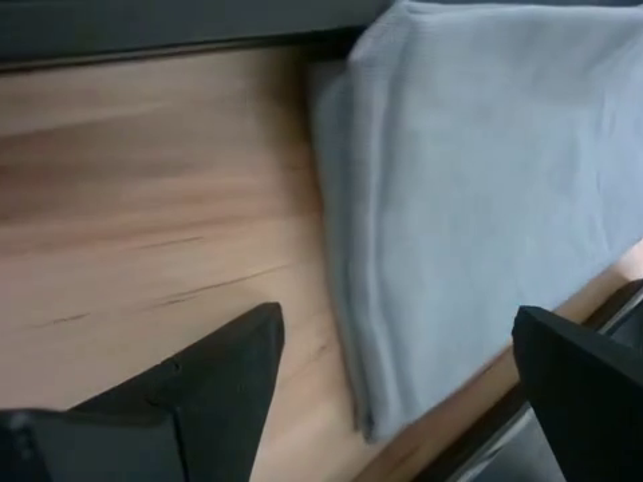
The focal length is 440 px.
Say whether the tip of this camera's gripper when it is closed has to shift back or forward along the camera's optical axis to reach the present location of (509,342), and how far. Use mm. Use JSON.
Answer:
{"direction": "forward", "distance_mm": 47}

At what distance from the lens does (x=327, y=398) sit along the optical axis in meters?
0.115

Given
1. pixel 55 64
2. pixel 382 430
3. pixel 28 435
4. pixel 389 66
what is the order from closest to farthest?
pixel 28 435, pixel 55 64, pixel 389 66, pixel 382 430

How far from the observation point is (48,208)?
72mm

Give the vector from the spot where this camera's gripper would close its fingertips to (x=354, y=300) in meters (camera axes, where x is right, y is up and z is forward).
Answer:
(-0.011, 0.005, 0.001)

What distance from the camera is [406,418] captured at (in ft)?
0.409

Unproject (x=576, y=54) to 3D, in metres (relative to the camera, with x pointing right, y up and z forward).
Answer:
(0.085, 0.062, 0.137)

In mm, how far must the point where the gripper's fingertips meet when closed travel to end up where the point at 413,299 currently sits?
13

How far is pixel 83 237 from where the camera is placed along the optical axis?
76 millimetres

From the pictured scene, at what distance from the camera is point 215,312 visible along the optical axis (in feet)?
0.302

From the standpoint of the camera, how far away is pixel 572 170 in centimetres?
16.1

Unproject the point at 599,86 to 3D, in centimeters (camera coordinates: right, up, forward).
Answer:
(10.7, 6.0, 15.8)

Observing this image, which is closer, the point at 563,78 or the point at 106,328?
the point at 106,328

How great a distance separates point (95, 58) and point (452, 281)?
0.104 m

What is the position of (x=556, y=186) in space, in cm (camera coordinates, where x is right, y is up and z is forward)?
(8.9, 2.0, 15.6)

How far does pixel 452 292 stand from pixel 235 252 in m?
0.071

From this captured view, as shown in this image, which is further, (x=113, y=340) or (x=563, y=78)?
(x=563, y=78)

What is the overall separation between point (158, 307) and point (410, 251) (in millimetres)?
63

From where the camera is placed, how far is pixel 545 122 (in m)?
0.143

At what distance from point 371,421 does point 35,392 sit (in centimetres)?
8.1

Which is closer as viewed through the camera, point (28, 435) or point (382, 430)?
point (28, 435)

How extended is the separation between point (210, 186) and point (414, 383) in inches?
3.16

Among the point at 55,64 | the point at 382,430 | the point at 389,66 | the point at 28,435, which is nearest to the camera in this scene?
the point at 28,435

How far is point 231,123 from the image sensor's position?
0.086m

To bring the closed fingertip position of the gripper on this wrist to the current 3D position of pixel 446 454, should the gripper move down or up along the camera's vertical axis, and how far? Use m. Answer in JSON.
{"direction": "down", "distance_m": 0.053}

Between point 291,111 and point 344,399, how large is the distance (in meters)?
0.077

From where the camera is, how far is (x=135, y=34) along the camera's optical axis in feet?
0.223
